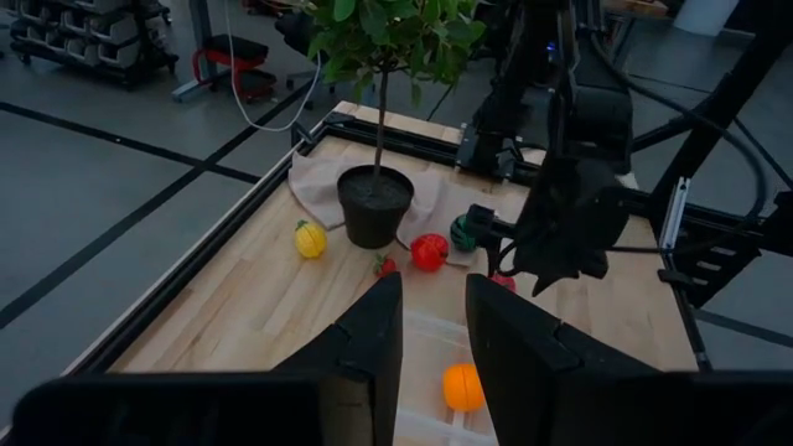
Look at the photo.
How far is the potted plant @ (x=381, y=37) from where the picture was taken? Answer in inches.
15.4
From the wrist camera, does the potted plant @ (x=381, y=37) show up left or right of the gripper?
left
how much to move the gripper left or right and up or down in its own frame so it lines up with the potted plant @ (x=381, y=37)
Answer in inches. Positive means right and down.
(-1.2, -3.8)
